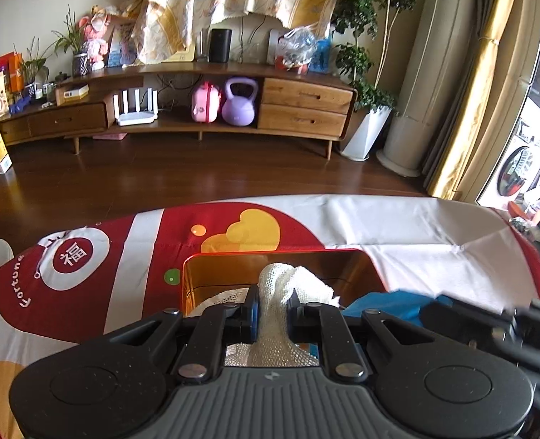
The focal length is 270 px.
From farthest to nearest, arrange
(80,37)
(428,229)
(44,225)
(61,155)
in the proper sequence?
(61,155), (80,37), (44,225), (428,229)

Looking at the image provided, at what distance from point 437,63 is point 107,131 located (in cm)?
197.3

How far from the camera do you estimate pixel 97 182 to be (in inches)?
45.90

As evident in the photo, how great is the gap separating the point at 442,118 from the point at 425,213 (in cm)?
136.8

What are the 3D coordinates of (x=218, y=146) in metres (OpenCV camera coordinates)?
(-0.308, -0.436, 1.539)

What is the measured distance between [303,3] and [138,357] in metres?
1.697

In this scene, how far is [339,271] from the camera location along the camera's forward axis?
0.906 ft

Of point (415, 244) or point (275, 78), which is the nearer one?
point (415, 244)

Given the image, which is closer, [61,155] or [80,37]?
[80,37]

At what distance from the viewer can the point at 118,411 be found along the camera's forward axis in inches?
1.55

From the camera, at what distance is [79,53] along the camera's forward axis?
3.426ft

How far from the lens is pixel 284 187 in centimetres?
135.0

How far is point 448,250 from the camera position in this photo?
0.382 metres

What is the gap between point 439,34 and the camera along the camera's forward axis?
1.056 metres

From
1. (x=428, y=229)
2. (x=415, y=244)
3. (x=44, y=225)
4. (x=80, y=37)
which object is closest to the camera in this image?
(x=415, y=244)

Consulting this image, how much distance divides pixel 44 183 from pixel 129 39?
0.962m

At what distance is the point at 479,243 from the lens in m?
0.381

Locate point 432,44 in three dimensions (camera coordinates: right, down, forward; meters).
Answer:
(0.970, -1.055, 1.123)

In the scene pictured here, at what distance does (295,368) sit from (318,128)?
1.540 meters

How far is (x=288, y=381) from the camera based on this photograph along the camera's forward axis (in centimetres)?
5.5

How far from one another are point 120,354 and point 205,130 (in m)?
1.454

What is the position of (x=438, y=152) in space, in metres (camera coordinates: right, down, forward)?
(1.071, -0.430, 1.420)
